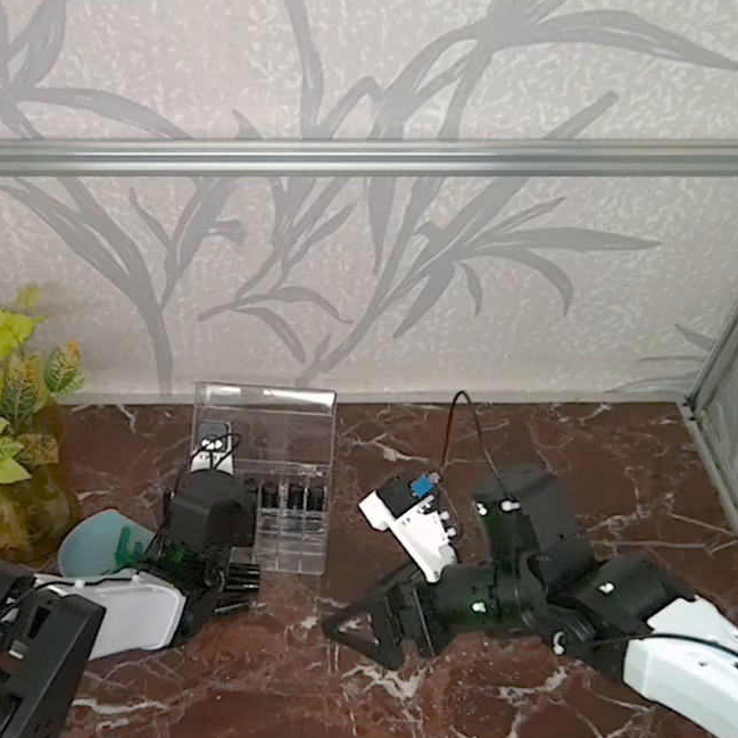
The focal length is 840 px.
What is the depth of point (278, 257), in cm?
110.0
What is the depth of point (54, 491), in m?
1.088
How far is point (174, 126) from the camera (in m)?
0.958
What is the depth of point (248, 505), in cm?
90.3
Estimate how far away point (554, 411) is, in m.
1.224
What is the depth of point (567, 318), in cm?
117.9
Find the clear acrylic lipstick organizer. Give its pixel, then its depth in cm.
(288, 452), 117.2 cm
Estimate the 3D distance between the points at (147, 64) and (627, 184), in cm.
58.6
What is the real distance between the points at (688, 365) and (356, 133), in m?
0.626
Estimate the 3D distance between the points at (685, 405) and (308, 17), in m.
0.789
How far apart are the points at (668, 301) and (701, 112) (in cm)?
27.5
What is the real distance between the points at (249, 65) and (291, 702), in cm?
69.8
